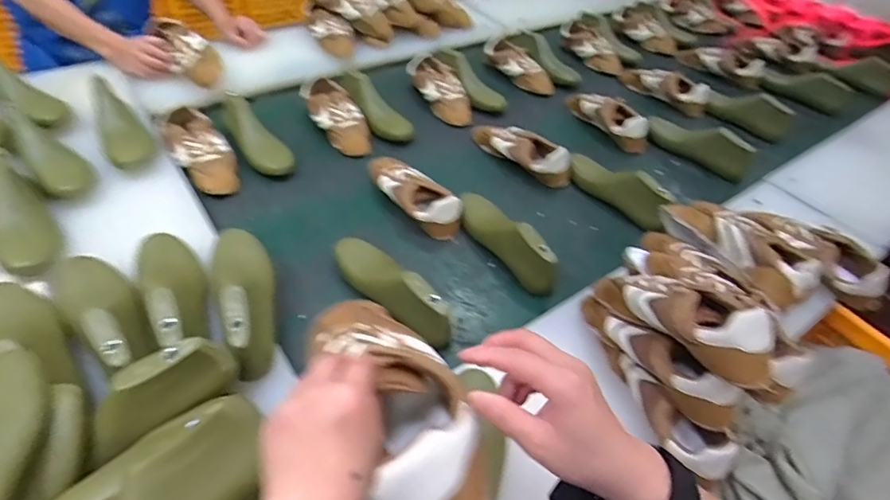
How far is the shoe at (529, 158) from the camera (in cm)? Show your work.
Edge pixels: (471, 129), (570, 178)
Real size across the view ≈ 24.0 cm
Size in the image = √((570 − 471)² + (178 − 129)²) = 110 px
Focal length ≈ 480 px
Distance = focal length × real size ÷ size in the image = 480 × 24.0 ÷ 110 = 104.7 cm
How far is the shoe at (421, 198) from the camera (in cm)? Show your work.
Edge pixels: (375, 158), (457, 233)
Real size across the view ≈ 21.1 cm
Size in the image = √((457 − 375)² + (233 − 158)²) = 111 px
Distance = focal length × real size ÷ size in the image = 480 × 21.1 ÷ 111 = 91.2 cm
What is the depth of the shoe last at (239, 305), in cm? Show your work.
Edge pixels: (228, 228), (265, 374)
Real size across the view ≈ 20.3 cm
Size in the image = √((265 − 228)² + (374 − 228)²) = 151 px
Distance = focal length × real size ÷ size in the image = 480 × 20.3 ÷ 151 = 64.5 cm
